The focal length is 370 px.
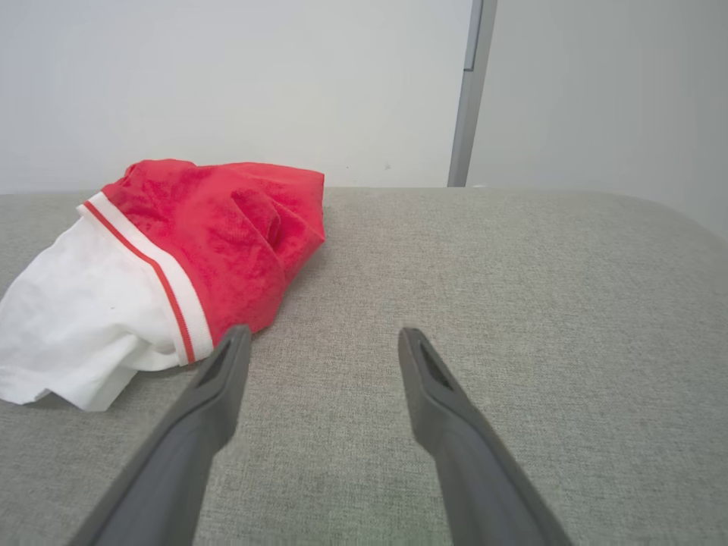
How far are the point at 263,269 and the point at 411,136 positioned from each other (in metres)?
0.47

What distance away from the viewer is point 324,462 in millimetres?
174

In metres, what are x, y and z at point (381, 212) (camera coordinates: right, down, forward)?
(0.016, -0.058, 0.367)

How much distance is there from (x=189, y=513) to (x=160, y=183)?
213mm

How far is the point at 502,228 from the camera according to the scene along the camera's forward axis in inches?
13.69

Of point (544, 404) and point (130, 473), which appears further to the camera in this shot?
point (544, 404)

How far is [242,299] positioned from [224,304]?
0.035 feet

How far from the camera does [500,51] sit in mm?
582

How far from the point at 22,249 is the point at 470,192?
0.46m

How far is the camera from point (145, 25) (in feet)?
1.66

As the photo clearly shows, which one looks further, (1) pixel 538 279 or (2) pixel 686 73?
(2) pixel 686 73

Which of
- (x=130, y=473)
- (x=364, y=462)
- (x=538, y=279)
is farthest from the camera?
(x=538, y=279)

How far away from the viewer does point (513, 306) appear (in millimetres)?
260

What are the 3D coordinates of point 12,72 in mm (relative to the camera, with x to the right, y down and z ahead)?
(-571, -329, 529)

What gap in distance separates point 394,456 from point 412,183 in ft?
1.76

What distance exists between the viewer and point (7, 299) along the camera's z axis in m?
0.18

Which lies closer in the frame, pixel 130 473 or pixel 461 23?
pixel 130 473

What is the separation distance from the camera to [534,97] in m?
0.62

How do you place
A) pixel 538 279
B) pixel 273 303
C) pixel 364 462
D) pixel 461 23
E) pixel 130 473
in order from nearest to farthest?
pixel 130 473
pixel 364 462
pixel 273 303
pixel 538 279
pixel 461 23

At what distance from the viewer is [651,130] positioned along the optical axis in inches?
25.68

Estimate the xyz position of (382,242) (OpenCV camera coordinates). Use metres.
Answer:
(0.015, -0.026, 0.318)

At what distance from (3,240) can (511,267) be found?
1.553 ft

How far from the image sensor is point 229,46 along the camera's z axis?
529 millimetres
